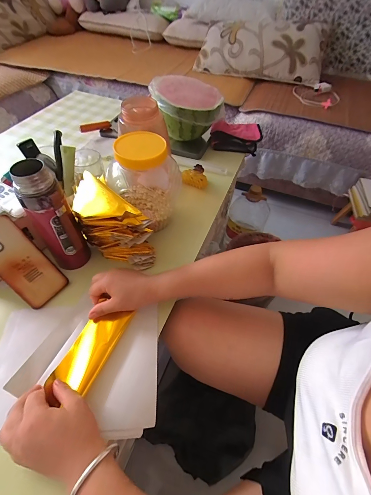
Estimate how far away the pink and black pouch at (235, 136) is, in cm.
83.3
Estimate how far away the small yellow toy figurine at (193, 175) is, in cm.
68.7
